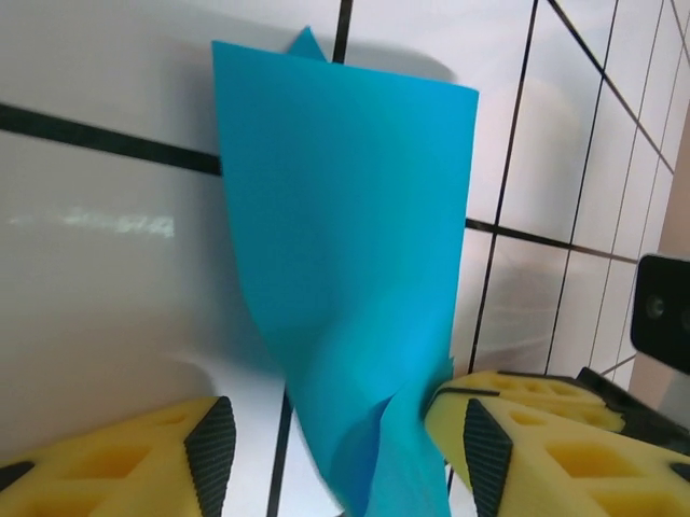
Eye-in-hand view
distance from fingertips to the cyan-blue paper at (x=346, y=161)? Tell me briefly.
6.0 cm away.
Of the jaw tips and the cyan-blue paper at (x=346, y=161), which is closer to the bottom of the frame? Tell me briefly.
The jaw tips are closer to the bottom edge than the cyan-blue paper at (x=346, y=161).
